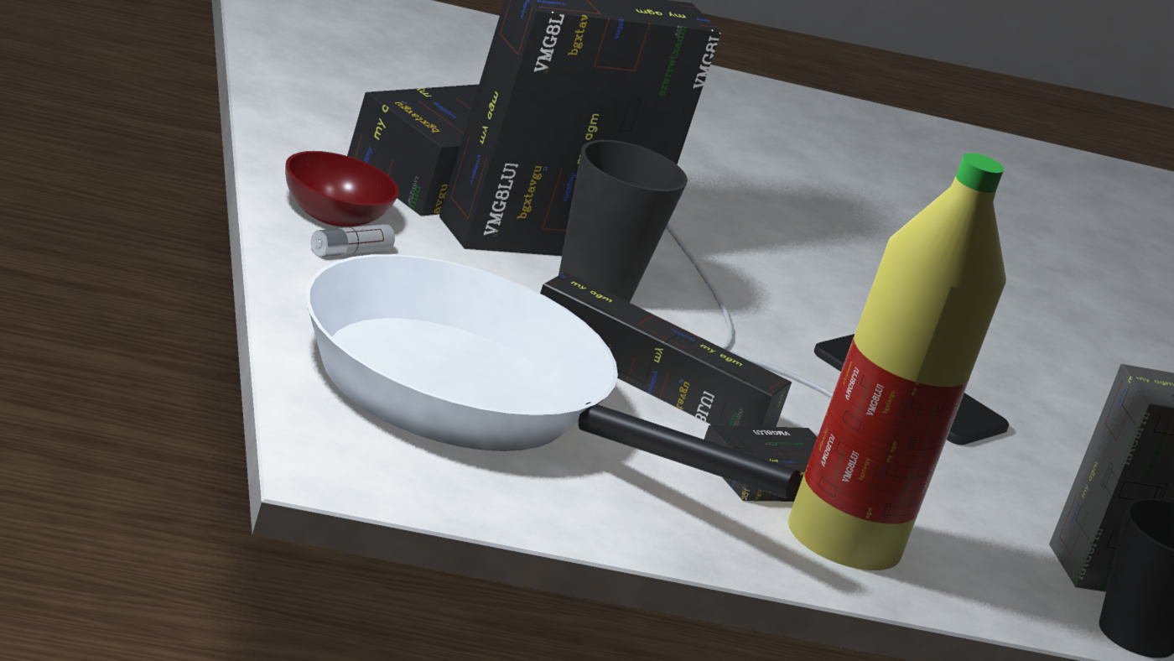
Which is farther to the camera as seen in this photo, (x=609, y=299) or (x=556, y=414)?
(x=609, y=299)

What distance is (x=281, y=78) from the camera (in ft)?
10.054

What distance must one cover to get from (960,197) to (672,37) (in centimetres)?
44.4

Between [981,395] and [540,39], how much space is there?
473 mm

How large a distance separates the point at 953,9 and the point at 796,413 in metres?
2.904

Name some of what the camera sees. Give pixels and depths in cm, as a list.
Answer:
- cup (619, 214): 278.5 cm
- bottle (904, 377): 248.3 cm

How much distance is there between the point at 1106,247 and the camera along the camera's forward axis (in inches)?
129.25

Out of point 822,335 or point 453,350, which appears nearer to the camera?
point 453,350

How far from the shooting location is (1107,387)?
117.53 inches

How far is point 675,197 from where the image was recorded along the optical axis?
2797 millimetres

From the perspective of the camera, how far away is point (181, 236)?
4.203m

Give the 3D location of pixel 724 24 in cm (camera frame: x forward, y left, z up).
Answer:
(546.4, -21.3, 47.5)

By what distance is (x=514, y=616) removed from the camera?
3621mm

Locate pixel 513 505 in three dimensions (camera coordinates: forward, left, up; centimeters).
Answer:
(248.1, 5.2, -12.3)

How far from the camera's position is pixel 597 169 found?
9.124 ft

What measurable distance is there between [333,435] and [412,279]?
0.772ft

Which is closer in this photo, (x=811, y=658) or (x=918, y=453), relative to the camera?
(x=918, y=453)

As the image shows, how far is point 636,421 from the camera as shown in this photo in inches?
99.98
